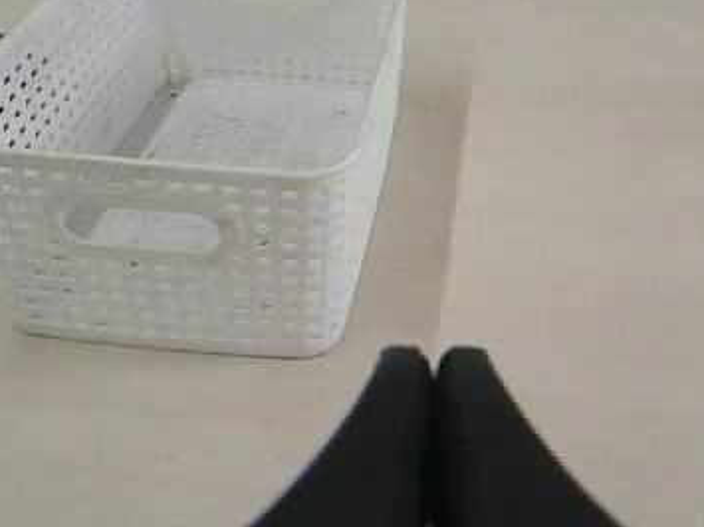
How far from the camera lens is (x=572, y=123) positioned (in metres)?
0.500

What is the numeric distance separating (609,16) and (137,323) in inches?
14.92

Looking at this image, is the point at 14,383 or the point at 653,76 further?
the point at 653,76

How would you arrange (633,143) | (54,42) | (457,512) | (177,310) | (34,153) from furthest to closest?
(633,143) > (54,42) > (177,310) > (34,153) > (457,512)

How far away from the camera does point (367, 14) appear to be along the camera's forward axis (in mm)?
490

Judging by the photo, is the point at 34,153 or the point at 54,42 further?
the point at 54,42

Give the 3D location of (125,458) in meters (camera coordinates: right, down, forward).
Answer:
(-0.075, 0.064, 0.340)

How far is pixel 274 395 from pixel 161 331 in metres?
0.048

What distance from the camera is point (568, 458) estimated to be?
13.23 inches

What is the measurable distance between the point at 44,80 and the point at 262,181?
0.486 ft

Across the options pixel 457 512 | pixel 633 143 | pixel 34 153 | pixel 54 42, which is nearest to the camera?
pixel 457 512

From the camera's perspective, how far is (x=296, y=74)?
0.518 m

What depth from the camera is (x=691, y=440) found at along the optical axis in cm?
34.1

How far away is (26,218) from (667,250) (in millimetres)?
260

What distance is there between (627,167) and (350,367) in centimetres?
18.8

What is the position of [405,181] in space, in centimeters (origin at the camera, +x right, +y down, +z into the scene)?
(2.5, -3.9, 46.2)

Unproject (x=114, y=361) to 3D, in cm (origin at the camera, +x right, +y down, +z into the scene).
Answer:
(-8.8, 3.6, 37.5)

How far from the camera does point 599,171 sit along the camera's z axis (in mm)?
466

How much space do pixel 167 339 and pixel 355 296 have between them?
76 mm

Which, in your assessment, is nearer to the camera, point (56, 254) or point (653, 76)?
point (56, 254)

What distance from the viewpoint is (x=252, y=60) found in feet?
1.689

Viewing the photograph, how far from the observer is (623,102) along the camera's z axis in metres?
0.517

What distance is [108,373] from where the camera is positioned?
0.371 m
